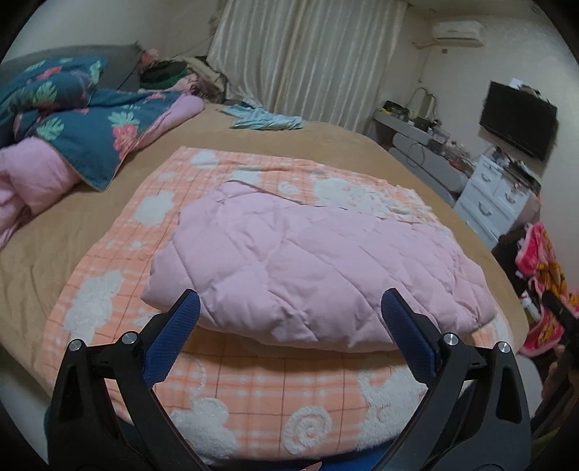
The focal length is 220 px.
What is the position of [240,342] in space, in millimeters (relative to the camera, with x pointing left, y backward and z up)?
(63, -257, -144)

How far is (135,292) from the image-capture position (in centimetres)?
26.9

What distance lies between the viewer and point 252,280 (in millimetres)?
227

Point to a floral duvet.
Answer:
(83, 123)

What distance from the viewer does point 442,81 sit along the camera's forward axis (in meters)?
1.77

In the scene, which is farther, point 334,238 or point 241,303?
point 334,238

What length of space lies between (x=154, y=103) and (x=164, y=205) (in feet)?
2.62

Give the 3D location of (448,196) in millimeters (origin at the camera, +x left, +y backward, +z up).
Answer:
(-1291, -1463, 274)

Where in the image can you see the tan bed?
[72,225]

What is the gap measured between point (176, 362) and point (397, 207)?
73.3 centimetres

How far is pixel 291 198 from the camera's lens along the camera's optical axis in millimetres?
603

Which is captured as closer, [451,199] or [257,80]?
[451,199]

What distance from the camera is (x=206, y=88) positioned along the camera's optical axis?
182.3cm

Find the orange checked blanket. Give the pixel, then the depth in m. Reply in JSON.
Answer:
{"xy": [253, 391], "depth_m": 0.216}

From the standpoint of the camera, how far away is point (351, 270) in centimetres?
26.5

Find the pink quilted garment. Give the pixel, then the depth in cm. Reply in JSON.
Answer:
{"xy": [308, 261], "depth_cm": 26.6}

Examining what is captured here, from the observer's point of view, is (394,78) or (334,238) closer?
(334,238)

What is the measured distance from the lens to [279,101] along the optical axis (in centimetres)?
246.6

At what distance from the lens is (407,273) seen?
0.29 m

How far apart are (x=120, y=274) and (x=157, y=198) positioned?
0.815 feet

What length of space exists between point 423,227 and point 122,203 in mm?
731
